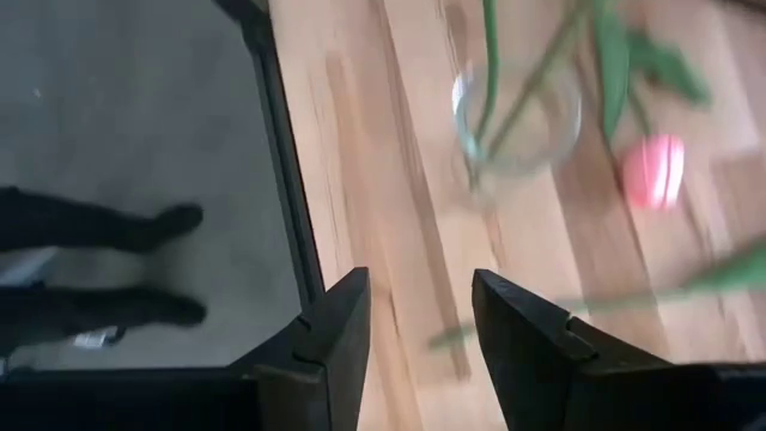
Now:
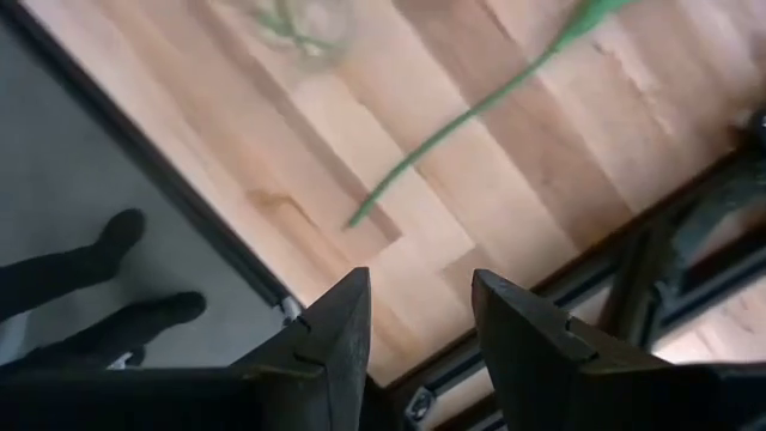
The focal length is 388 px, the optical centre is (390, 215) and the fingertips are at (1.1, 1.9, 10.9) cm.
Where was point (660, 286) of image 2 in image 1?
out of view
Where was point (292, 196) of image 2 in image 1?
[392, 294]
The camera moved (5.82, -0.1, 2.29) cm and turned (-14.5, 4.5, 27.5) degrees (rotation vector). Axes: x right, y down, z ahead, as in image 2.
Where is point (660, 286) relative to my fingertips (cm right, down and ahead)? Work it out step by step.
In image 1: out of view, so can't triangulate
Depth ≈ 20.8 cm
Right of the camera ≈ 14.6 cm
Down from the camera ≈ 3.9 cm
Offset = (right, down, depth) − fingertips = (14.6, 3.9, 20.8) − (1.1, 1.9, 10.9) = (13.5, 2.0, 9.9) cm
Between the fingers? no
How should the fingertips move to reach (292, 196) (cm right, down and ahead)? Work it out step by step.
In image 1: (392, 294)
Lens distortion: small
Corrected for the turn = (392, 294) rotated by (14.5, -4.5, -27.5) degrees = (375, 196)
Disparity in x = 375 − 292 = 83 px
Pixels from centre = 375 − 390 = -15 px
Depth = (focal length × move right − pixels from centre × move ahead) ÷ disparity = (388 × 5.82 − (-15) × 2.29) ÷ 83 = (2258.16 − (-34.35)) ÷ 83 = 2292.51 ÷ 83 = 27.6 cm
Right of the camera = (x − centre x) × depth ÷ focal length = (292 − 390) × 27.6 ÷ 388 = -7.0 cm
Down from the camera = (y − centre y) × depth ÷ focal length = (196 − 215) × 27.6 ÷ 388 = -1.4 cm
Offset = (right, down, depth) − fingertips = (-7.0, -1.4, 27.6) − (1.1, 1.9, 10.9) = (-8.1, -3.3, 16.7) cm
Between the fingers? no
